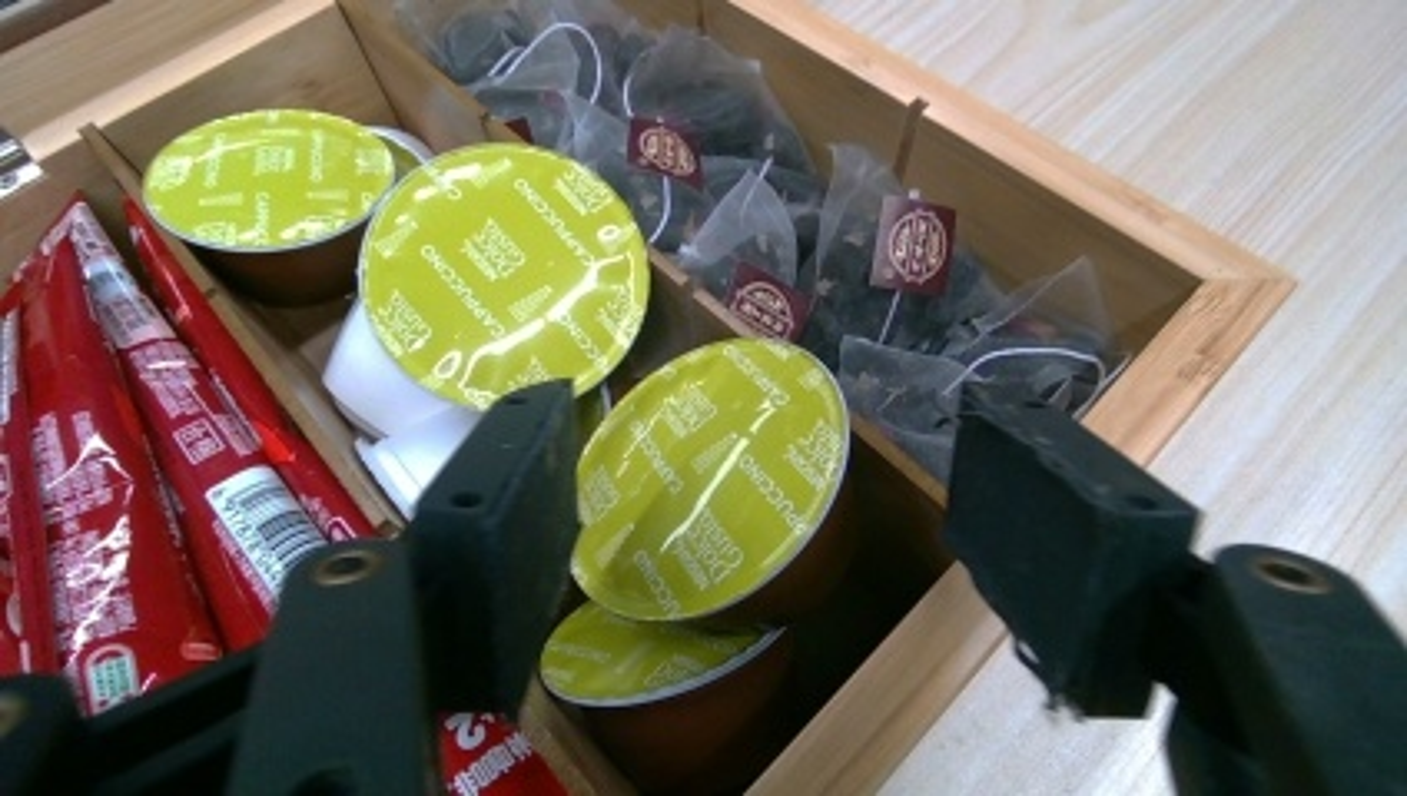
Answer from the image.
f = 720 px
Prompt: How wide is the tilted green-lidded coffee capsule from the gripper's point of view (cm)? Number only.
Response: 5.2

Prompt: The tilted green-lidded coffee capsule located at (715, 479) and the wooden box located at (1222, 296): distance (cm)? Number only.
Response: 9.9

Prompt: Give the depth of the tilted green-lidded coffee capsule relative to the camera. (in cm) Number only.
Response: 11.3

